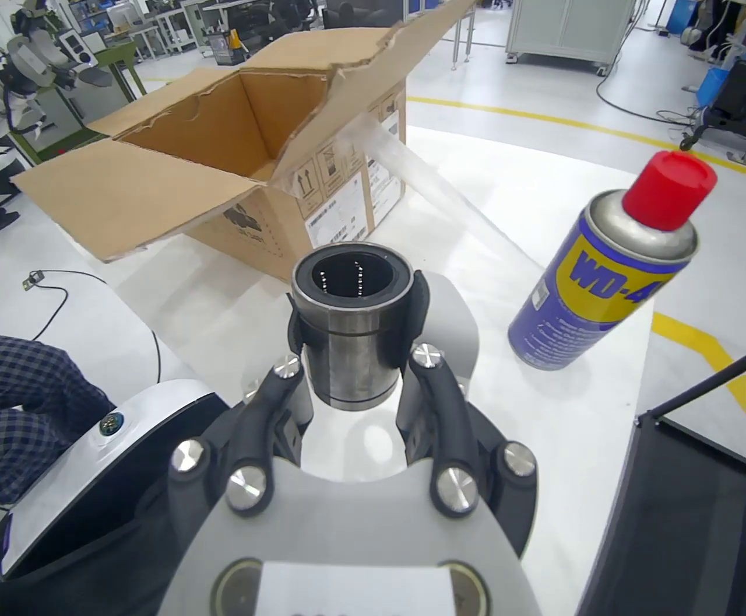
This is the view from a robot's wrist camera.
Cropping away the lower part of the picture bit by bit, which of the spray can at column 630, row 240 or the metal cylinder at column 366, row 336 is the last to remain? the spray can
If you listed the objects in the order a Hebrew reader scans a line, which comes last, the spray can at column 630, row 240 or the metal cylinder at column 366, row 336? the metal cylinder
